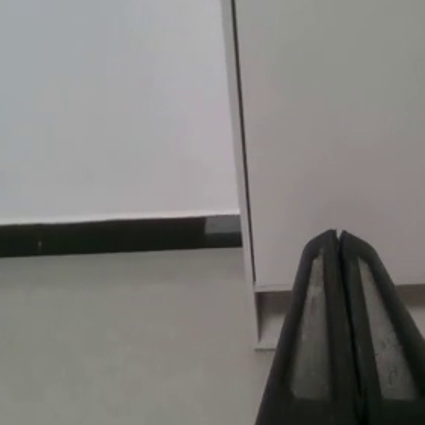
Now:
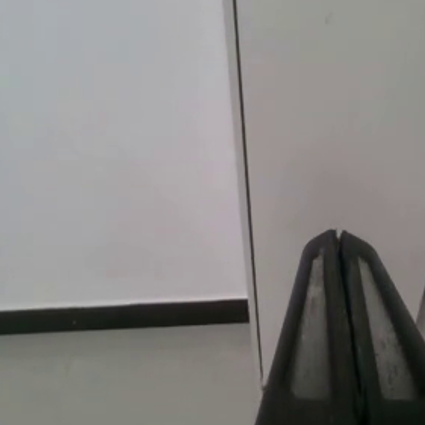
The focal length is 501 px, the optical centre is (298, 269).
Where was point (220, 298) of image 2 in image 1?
[210, 213]
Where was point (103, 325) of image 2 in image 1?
[72, 248]
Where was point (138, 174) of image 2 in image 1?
[105, 39]
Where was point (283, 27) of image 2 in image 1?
out of view
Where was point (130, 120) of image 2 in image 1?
out of view
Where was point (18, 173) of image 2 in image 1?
out of view
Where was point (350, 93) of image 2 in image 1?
out of view
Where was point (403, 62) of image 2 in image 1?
out of view
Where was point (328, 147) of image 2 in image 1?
out of view
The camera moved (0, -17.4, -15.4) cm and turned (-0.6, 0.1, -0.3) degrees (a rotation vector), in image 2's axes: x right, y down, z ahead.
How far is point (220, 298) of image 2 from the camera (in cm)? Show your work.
In image 1: (210, 213)
Lens distortion: small
Corrected for the turn = (210, 213) rotated by (0.6, -0.1, 0.3) degrees = (209, 207)
Disparity in y = 207 - 298 = -91 px
Pixels from centre = 207 - 269 = -62 px
Depth = (focal length × move down - pixels from centre × move ahead) / disparity = (501 × (-17.4) - (-62) × (-15.4)) / (-91) = (-8717.4 - 954.8) / (-91) = -9672.2 / (-91) = 106.3 cm
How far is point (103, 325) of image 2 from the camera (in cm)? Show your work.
In image 1: (72, 248)
Lens distortion: small
Corrected for the turn = (72, 248) rotated by (0.6, -0.1, 0.3) degrees = (71, 242)
Disparity in y = 242 - 325 = -83 px
Pixels from centre = 242 - 269 = -27 px
Depth = (focal length × move down - pixels from centre × move ahead) / disparity = (501 × (-17.4) - (-27) × (-15.4)) / (-83) = (-8717.4 - 415.8) / (-83) = -9133.2 / (-83) = 110.0 cm
